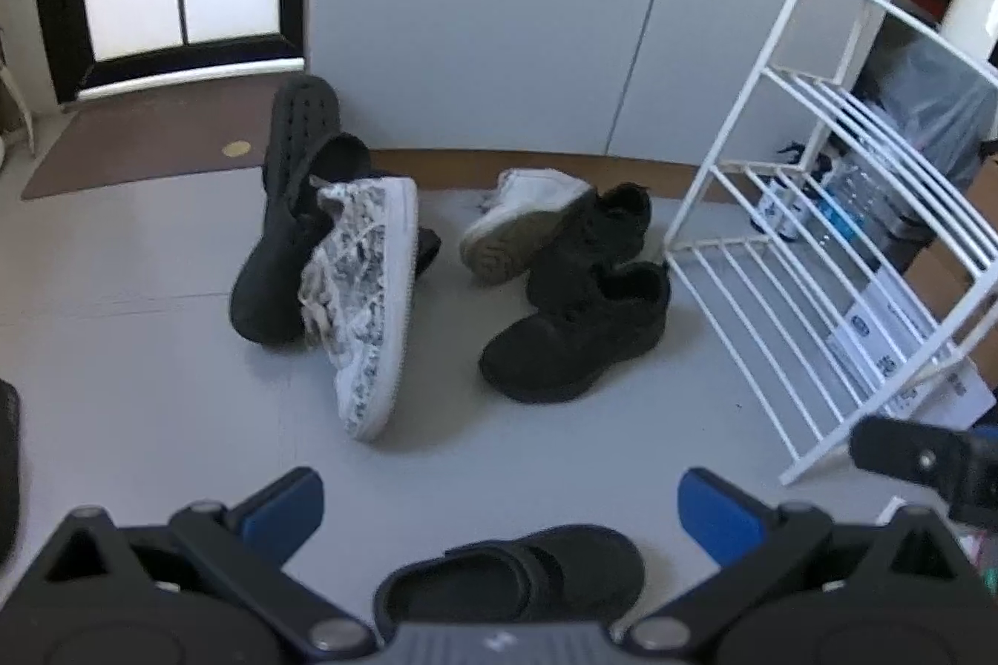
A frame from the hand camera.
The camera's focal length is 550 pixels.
If a tool must reach the plain white sneaker seen at [527, 208] from the side facing the printed white sneaker seen at [358, 279], is that right or left, from the camera's view?
left

Sweeping a vertical line from the image's left edge toward its right, would it reach the printed white sneaker seen at [358, 279] before the plain white sneaker seen at [527, 208]?
yes

Suppose the image is mirrored so that its top and bottom trade places. Is the white rack seen at [774, 299] then on the left or right side?
right

